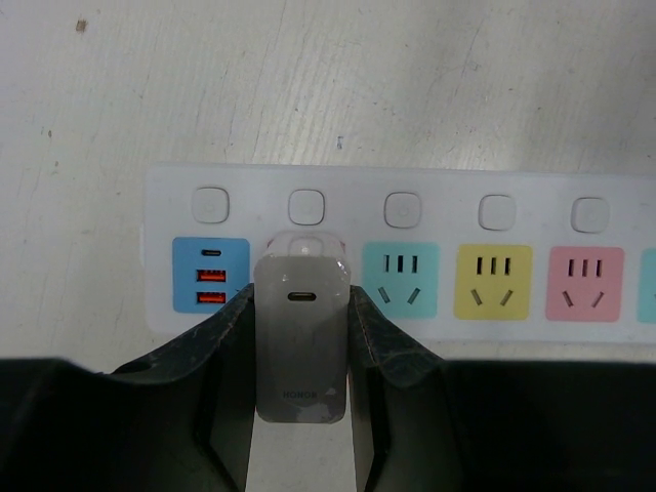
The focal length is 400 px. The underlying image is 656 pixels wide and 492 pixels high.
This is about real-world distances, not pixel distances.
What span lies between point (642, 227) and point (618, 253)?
1.5 centimetres

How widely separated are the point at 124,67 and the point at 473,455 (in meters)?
0.23

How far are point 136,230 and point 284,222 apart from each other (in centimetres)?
8.4

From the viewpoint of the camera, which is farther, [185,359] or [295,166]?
[295,166]

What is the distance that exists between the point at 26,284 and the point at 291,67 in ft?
0.58

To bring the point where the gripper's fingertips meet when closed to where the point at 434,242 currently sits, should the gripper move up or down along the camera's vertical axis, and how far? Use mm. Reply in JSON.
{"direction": "up", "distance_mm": 20}

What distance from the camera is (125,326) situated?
0.21m

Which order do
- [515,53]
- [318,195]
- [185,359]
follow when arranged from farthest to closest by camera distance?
[515,53]
[318,195]
[185,359]

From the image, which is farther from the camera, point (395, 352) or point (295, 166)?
point (295, 166)

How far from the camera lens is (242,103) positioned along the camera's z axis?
0.20 m

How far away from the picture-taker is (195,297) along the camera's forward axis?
0.18 metres

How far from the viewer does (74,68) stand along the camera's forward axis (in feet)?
0.65

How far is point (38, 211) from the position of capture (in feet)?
0.67

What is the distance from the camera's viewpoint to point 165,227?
17.7 centimetres

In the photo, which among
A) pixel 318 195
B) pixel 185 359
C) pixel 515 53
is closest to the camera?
pixel 185 359

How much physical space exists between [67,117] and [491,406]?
234mm

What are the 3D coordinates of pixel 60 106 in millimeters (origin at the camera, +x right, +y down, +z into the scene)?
(-131, -73, 201)

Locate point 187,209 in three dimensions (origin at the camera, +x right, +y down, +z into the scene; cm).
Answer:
(-5.9, -1.8, 17.7)

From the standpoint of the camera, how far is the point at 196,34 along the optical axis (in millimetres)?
198

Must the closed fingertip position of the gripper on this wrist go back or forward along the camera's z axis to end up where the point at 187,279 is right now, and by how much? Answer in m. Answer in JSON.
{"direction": "forward", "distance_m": 0.029}

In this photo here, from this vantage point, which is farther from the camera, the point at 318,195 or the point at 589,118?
the point at 589,118

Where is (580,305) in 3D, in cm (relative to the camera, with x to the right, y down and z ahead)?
(11.8, 2.5, 18.1)

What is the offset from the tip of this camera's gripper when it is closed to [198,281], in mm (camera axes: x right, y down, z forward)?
(-49, -3, 30)

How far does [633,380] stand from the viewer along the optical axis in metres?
0.03

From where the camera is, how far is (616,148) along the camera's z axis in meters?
0.20

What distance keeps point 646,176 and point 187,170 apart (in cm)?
20.3

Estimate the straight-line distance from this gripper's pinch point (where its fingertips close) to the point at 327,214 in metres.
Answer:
0.04
